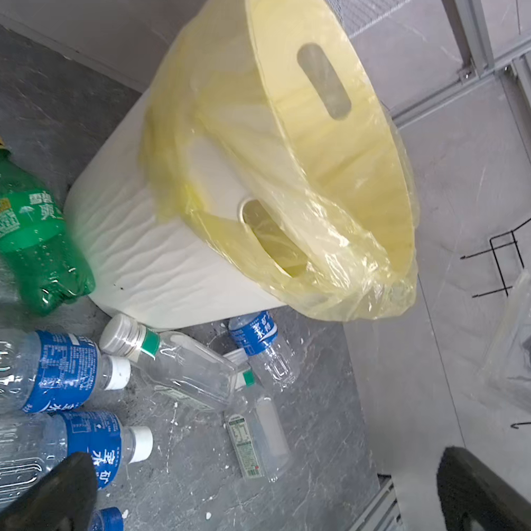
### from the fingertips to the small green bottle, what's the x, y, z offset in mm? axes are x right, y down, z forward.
(-218, -105, 210)

